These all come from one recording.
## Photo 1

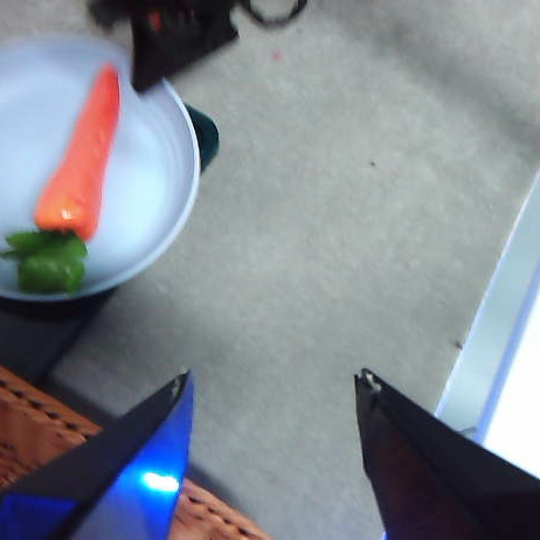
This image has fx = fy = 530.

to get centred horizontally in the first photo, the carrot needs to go right.
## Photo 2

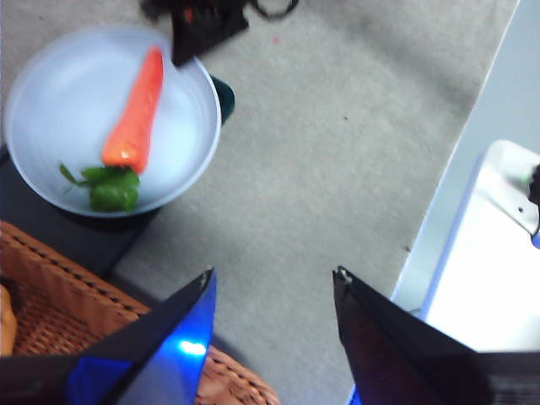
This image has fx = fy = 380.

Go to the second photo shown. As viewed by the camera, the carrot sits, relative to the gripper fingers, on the left.
